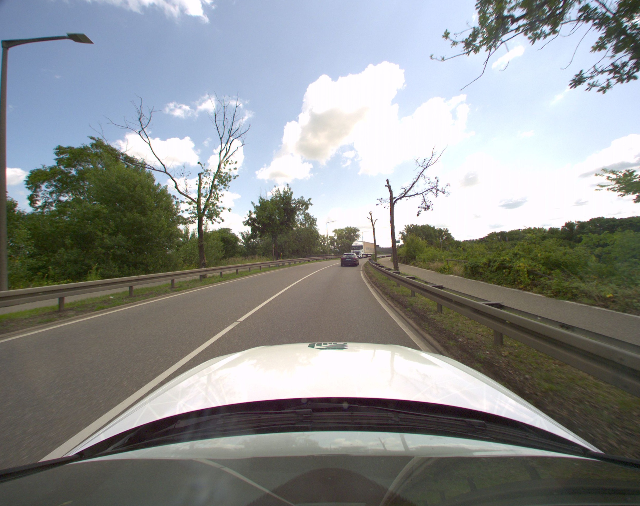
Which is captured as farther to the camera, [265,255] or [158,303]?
[265,255]

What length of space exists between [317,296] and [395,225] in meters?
6.33

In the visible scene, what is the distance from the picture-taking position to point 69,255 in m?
12.6

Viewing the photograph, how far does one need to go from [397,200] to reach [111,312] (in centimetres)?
1193

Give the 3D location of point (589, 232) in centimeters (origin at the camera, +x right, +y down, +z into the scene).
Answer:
(786, -56, 712)

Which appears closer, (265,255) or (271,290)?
(271,290)

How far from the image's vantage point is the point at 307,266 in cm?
2678

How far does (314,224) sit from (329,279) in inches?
1394

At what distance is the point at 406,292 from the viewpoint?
798 cm

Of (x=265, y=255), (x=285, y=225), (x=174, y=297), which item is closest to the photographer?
(x=174, y=297)

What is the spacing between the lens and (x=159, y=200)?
15.5 metres

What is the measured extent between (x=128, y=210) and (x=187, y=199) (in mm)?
7170

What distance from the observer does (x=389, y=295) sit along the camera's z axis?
25.9 ft

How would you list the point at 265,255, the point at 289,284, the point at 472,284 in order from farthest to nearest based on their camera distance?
1. the point at 265,255
2. the point at 289,284
3. the point at 472,284

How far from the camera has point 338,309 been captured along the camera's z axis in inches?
252

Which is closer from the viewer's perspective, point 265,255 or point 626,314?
point 626,314

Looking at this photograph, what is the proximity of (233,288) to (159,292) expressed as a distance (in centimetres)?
263

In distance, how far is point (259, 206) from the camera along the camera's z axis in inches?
919

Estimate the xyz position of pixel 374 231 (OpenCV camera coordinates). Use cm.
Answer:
(504, -200, 2415)

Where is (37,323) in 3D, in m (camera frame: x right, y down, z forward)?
(-6.04, 1.49, 5.04)

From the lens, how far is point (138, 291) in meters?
9.20

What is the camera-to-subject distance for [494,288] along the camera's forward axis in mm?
8325

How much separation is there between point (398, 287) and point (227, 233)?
28.3 m
